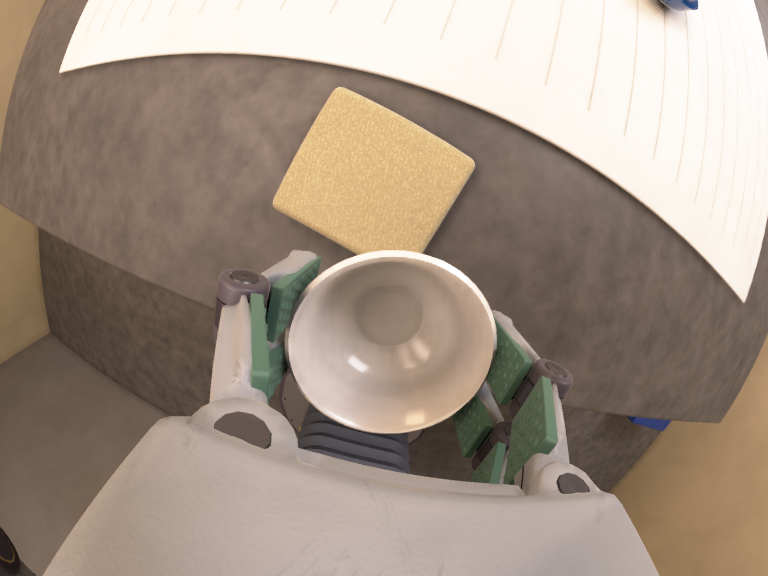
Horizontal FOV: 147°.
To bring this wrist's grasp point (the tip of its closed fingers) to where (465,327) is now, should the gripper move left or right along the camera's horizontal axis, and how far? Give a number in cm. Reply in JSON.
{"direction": "right", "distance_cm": 3.3}

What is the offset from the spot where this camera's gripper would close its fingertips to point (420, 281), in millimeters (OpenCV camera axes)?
(14, -27, 5)

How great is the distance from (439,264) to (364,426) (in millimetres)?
75

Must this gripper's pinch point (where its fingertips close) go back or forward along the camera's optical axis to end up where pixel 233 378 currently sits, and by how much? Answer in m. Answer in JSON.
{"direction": "back", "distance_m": 0.078}

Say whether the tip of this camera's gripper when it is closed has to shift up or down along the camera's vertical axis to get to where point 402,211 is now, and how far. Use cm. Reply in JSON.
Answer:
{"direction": "up", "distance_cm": 10.6}

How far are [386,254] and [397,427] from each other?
0.247 ft

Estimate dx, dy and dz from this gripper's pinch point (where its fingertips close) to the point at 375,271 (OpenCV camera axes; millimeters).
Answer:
(-6, -32, 3)

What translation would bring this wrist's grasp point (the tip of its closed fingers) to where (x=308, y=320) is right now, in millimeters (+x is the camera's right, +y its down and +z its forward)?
(-32, -12, -11)

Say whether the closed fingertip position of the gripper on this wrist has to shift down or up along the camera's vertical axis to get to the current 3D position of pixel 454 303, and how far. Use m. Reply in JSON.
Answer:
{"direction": "up", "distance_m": 0.018}

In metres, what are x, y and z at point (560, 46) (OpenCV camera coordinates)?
(0.225, -0.307, 0.246)

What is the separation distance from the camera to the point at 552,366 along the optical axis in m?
0.088

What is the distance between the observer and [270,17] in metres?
0.246

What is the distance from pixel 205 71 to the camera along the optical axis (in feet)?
0.897

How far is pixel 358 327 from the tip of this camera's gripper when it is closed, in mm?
23

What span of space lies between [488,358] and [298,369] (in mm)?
73

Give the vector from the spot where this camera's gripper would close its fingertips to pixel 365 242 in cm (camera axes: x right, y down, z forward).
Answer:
(-2.2, -7.4, 19.6)

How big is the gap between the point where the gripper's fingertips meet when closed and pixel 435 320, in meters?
0.027

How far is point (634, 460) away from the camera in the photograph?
62.41 inches

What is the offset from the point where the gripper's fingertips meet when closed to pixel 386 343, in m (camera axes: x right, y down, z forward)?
(-0.001, 0.003, 0.021)

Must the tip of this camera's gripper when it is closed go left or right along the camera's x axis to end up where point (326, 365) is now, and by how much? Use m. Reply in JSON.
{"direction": "left", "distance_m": 0.028}
